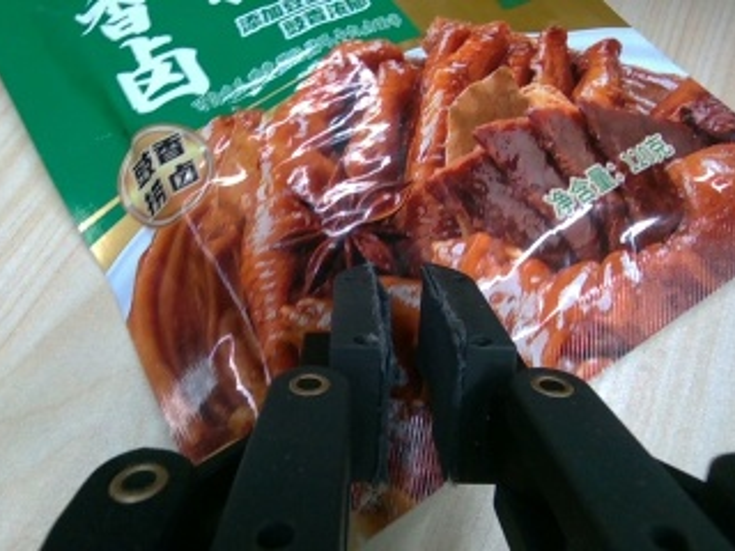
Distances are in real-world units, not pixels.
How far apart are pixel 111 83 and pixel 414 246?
3.53 inches

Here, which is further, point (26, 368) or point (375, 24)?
point (375, 24)

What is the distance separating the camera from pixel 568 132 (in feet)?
0.415

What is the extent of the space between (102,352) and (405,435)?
0.072 m

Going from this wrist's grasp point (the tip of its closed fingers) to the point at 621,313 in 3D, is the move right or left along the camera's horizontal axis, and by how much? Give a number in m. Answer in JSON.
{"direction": "right", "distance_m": 0.050}

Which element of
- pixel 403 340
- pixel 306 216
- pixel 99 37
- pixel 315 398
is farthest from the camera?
pixel 99 37

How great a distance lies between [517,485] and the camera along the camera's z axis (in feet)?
0.216

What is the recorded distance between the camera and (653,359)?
0.379 ft

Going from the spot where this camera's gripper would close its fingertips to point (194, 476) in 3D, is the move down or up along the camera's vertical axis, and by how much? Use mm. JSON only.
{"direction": "down", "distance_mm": 16}

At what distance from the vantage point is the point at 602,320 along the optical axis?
11.2cm

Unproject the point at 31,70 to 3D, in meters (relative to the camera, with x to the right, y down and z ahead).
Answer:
(-0.091, -0.056, 0.132)

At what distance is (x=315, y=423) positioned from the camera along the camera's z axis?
0.061 metres

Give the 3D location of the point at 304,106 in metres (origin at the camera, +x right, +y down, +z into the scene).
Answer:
(-0.016, -0.042, 0.124)

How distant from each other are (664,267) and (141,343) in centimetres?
12.1

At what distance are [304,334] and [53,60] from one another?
10.7 centimetres

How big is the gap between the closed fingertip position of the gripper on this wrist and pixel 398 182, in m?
0.029

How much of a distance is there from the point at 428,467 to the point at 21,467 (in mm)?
85

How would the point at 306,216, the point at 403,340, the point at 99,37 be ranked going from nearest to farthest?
the point at 403,340, the point at 306,216, the point at 99,37

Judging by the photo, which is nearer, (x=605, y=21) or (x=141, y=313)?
(x=141, y=313)

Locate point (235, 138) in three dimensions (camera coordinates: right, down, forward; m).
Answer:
(-0.032, -0.033, 0.120)

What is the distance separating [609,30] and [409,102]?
0.070m

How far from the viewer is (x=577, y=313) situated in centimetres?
11.2

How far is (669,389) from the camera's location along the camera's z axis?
0.113m

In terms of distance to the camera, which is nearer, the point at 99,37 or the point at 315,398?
the point at 315,398

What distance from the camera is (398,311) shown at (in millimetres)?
93

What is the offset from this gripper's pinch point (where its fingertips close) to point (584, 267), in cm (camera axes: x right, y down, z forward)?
(4.2, -0.9, 0.1)

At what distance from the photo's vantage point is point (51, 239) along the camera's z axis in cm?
12.1
